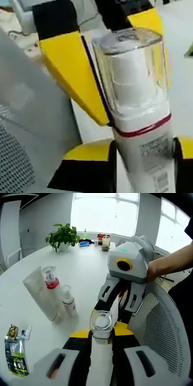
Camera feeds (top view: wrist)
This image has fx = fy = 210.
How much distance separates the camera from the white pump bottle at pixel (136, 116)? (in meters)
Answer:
I'd say 0.091 meters.
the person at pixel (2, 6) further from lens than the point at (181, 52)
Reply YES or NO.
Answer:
YES
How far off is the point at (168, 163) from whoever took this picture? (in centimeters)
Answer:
10.4 centimeters from the camera.
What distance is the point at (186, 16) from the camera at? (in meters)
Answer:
Roughly 0.491 meters from the viewpoint.
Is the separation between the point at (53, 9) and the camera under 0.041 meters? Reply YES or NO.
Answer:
NO
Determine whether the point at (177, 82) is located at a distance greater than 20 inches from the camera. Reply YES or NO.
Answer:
NO
